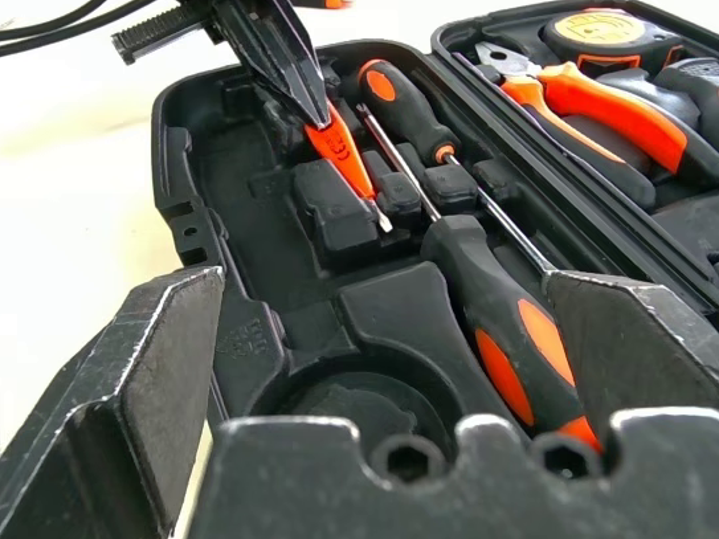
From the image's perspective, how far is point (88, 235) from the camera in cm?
22.2

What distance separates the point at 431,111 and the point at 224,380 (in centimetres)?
15.7

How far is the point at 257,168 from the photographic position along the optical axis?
24.5 centimetres

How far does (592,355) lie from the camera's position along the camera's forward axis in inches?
3.40

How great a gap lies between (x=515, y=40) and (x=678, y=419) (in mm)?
280

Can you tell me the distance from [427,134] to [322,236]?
0.240 feet

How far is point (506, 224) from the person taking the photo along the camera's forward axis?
19.8cm

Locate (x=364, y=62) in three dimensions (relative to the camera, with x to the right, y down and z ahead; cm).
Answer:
(0.3, -11.1, 28.0)

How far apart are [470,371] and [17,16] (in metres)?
0.444

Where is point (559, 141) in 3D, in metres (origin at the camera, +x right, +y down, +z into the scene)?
(0.084, -0.054, 0.221)

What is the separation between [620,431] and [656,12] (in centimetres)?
32.2

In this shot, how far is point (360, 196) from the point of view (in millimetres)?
216

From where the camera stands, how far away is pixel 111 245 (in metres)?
0.216

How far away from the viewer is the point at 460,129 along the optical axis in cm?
23.8

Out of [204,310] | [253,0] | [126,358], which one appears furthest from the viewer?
[253,0]

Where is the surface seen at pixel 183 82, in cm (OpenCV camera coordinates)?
(-8.5, -9.0, 24.9)

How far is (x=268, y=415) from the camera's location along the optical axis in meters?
0.148

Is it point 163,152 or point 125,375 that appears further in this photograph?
point 163,152

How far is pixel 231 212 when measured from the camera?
0.744ft

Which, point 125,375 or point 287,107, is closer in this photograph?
point 125,375

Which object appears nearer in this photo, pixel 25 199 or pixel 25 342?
pixel 25 342

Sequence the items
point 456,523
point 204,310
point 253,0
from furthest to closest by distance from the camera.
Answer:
point 253,0, point 204,310, point 456,523

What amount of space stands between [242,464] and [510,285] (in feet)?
0.452
